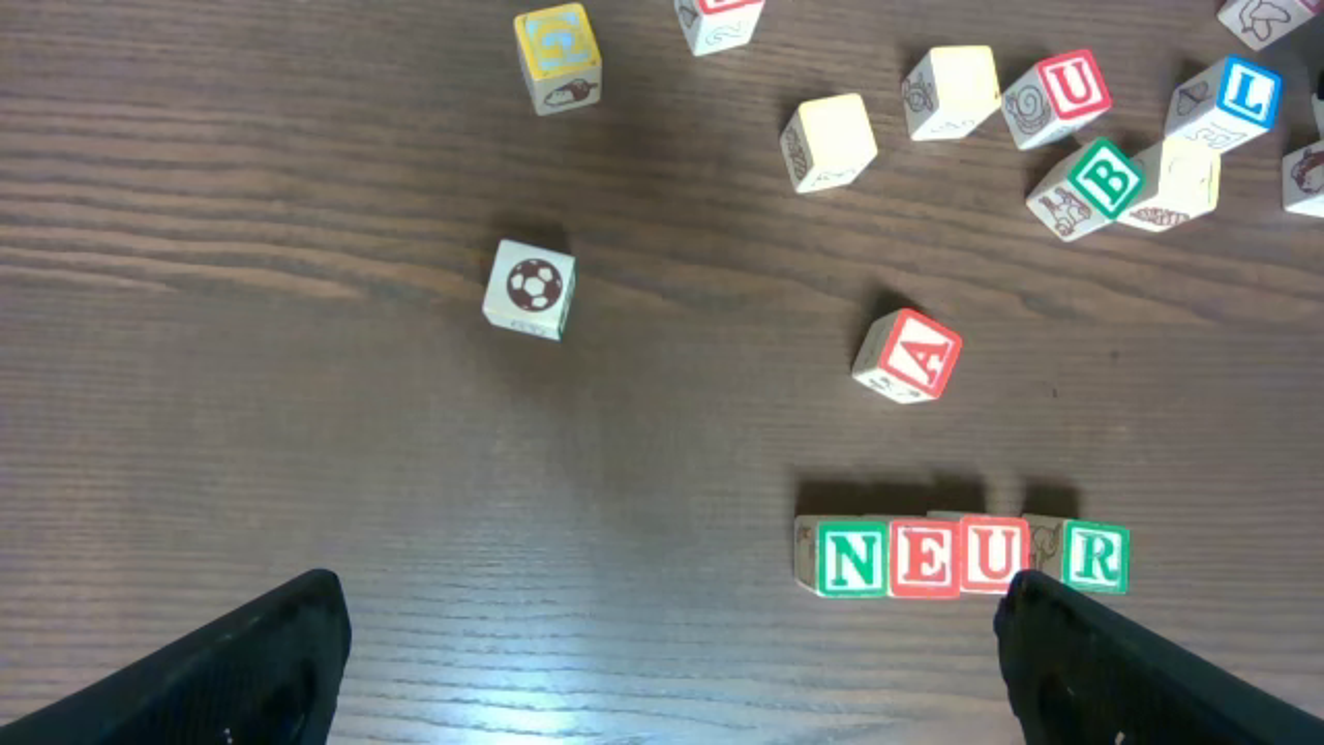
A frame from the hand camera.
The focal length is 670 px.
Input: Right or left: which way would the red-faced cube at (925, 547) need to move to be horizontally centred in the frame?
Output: left
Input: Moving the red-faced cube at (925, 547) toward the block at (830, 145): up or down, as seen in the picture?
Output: up
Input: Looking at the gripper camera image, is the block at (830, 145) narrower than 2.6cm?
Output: no
